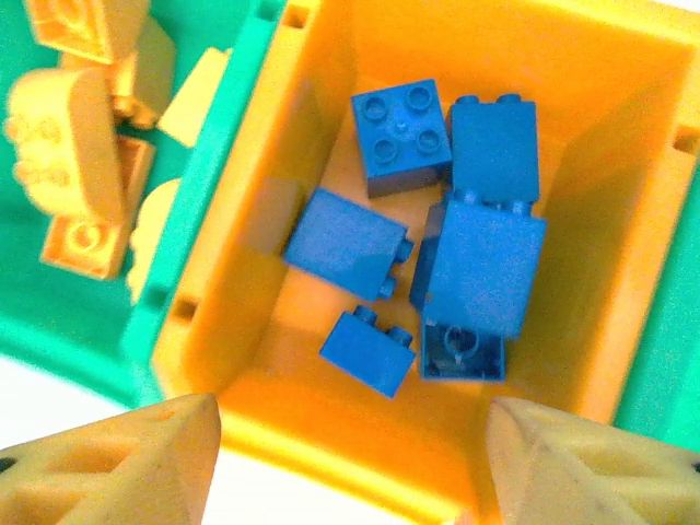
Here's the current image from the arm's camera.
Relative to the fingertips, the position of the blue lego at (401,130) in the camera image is higher.
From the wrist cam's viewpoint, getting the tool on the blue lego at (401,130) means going up.
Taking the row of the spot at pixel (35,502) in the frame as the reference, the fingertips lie above it.
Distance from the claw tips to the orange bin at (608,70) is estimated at 5.1 inches.
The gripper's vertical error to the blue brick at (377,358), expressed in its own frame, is 1.2 inches down.
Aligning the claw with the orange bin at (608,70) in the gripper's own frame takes 3.1 inches to the right and 2.6 inches up.
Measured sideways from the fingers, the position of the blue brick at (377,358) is 0.4 inches to the right.
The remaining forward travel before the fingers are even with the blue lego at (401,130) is 3.6 inches.
